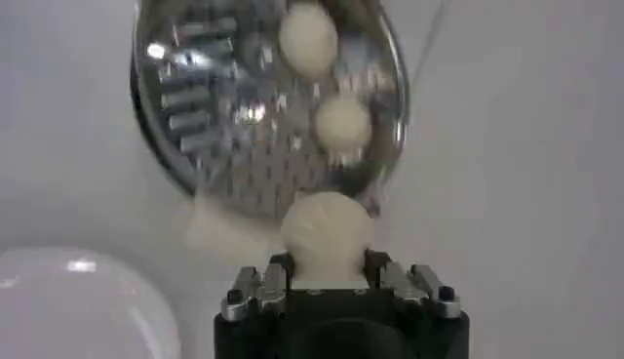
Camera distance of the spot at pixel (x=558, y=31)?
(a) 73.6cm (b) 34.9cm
a

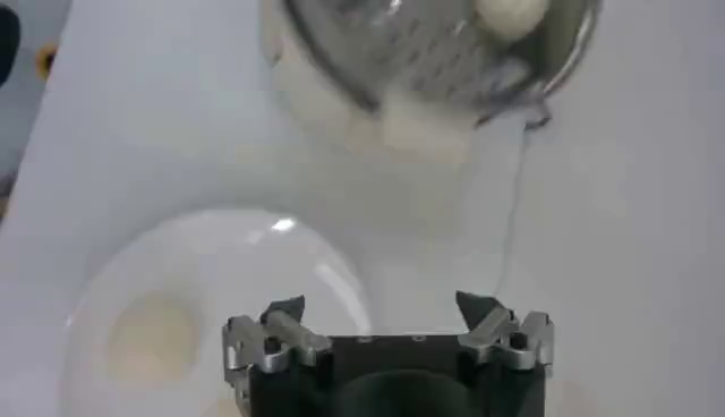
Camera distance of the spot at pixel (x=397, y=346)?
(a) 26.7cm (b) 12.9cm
b

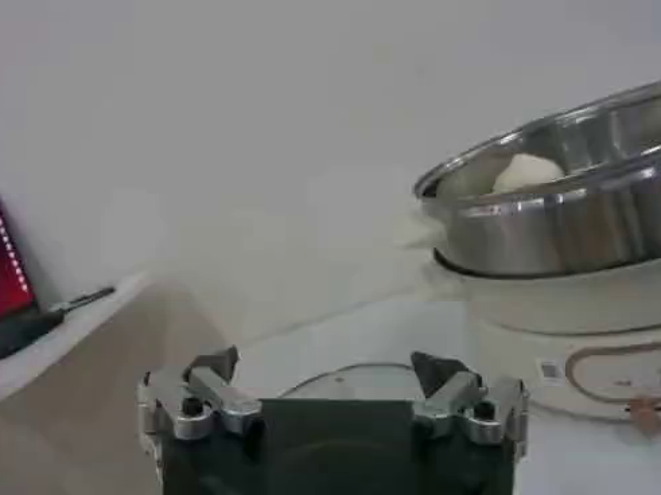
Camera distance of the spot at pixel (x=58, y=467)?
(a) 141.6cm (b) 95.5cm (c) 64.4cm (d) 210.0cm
b

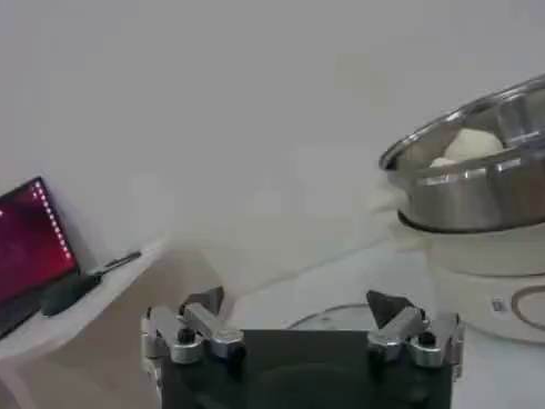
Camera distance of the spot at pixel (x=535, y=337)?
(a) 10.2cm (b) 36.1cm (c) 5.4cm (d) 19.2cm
b

